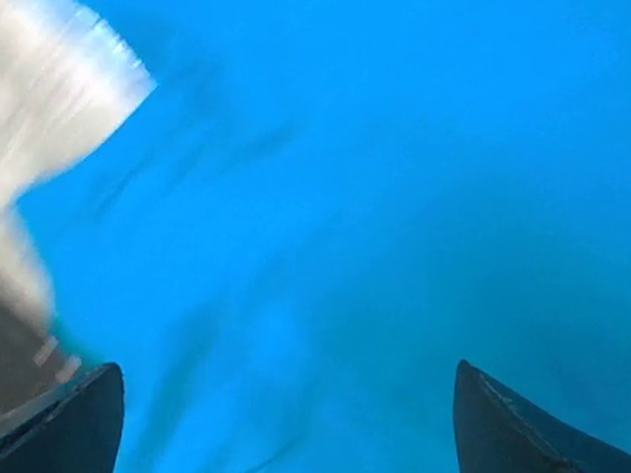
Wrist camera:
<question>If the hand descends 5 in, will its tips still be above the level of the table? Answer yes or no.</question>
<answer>no</answer>
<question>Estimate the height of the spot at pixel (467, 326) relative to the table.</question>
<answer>approximately 0.0 in</answer>
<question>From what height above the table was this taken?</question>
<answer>approximately 8.3 in</answer>
